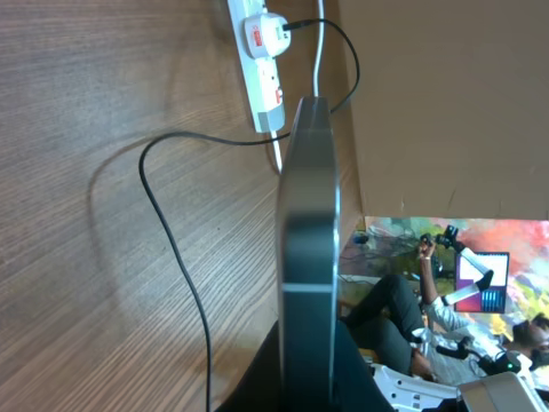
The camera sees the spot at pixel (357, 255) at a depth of 110.7in.
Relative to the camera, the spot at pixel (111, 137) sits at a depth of 13.3in.
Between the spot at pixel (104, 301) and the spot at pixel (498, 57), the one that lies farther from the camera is the spot at pixel (498, 57).
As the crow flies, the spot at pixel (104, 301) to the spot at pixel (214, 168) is 7.6in.
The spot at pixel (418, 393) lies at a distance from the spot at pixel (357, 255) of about 94.3in.
